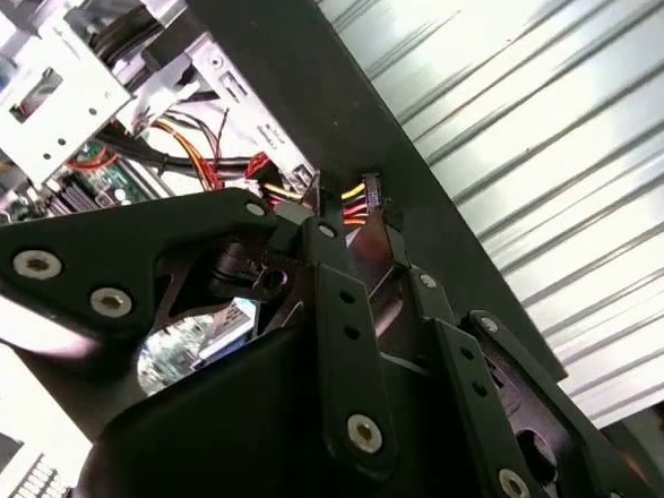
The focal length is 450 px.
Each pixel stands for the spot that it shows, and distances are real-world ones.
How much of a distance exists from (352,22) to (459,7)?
0.241ft

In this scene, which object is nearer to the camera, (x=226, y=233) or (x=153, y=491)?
(x=153, y=491)

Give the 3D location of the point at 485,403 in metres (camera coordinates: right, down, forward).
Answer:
(0.028, 0.028, 0.083)

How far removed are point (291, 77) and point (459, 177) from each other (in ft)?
0.74

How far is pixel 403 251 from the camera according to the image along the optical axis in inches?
5.45

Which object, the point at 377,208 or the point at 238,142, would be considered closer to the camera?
the point at 377,208

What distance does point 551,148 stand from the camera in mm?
345

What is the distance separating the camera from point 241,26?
154 millimetres

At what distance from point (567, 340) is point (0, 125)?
1.466 ft

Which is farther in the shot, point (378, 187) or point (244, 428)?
point (378, 187)

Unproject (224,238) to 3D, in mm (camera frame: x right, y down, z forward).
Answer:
(-24, -2, 100)

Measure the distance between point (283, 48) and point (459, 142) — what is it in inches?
8.64

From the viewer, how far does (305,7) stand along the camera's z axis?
0.15 meters

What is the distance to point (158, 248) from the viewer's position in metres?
0.08

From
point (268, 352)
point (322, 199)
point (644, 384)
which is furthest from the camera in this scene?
point (644, 384)

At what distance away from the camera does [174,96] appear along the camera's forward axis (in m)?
0.28

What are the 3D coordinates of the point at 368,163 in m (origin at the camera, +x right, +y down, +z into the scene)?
(0.014, -0.033, 0.174)

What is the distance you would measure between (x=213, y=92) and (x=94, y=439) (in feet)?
1.01

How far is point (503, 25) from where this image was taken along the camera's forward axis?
30.9 cm

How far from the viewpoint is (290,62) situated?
0.16 m

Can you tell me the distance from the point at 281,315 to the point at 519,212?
314 mm

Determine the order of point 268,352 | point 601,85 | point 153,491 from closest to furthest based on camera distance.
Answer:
point 153,491 < point 268,352 < point 601,85

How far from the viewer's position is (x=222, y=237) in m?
0.10
